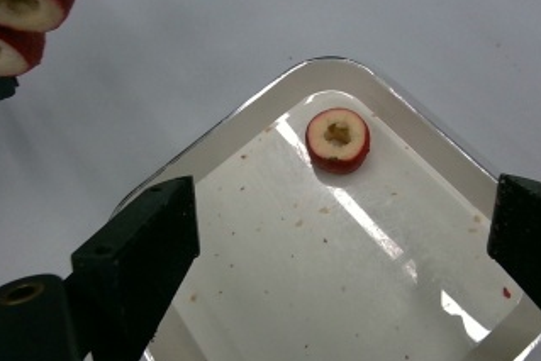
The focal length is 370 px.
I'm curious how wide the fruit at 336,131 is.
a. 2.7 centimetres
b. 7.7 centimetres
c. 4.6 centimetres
a
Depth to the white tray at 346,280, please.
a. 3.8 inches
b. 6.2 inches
b
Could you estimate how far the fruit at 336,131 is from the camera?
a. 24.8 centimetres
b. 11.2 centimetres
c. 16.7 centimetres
c
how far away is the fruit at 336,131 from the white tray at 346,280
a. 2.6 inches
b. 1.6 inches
a
